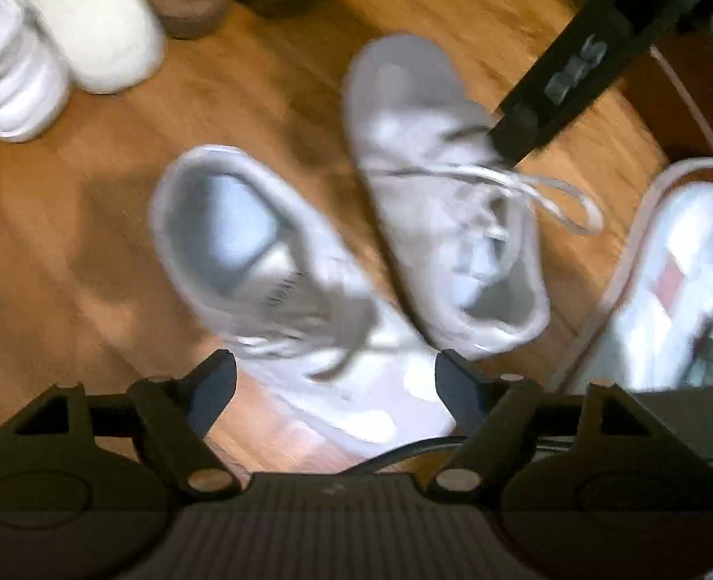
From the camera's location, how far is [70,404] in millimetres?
74

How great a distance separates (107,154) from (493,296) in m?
0.303

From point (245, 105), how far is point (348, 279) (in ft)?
0.571

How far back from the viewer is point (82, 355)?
0.257m

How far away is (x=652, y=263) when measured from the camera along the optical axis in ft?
1.287

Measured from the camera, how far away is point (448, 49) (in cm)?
34.5

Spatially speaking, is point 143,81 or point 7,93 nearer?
point 7,93

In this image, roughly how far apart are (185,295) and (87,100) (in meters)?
0.195

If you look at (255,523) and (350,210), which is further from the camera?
(350,210)

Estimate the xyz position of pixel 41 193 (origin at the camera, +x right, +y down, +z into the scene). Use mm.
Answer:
(-240, -71, 250)

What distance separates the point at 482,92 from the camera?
1.154ft

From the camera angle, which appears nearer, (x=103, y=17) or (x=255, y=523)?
(x=255, y=523)

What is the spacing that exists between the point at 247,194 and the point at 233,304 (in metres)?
0.080

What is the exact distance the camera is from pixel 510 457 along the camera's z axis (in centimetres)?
6.7

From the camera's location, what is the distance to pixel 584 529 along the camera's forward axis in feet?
0.157

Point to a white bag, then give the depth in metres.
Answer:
[678, 271], 0.405 metres

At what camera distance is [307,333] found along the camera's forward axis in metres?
0.218

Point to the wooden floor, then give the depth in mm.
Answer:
(17, 278), 243 mm

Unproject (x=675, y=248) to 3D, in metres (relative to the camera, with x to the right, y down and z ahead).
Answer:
(0.390, -0.043, 0.404)

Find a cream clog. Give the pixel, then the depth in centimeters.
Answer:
(96,23), 23.5 centimeters
